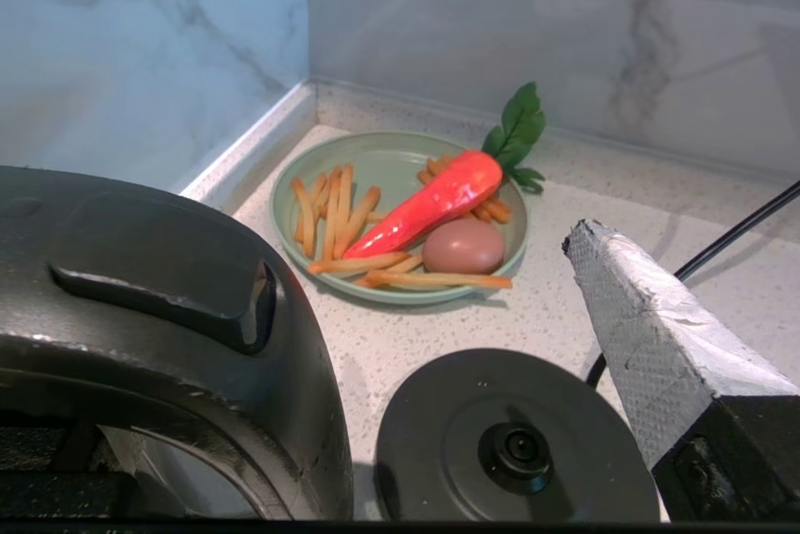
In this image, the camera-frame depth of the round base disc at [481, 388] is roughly 11.0 in.
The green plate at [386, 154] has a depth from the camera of 17.7 in.
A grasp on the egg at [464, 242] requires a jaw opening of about 1.5 in.
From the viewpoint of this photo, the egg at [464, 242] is 13.2 in away.
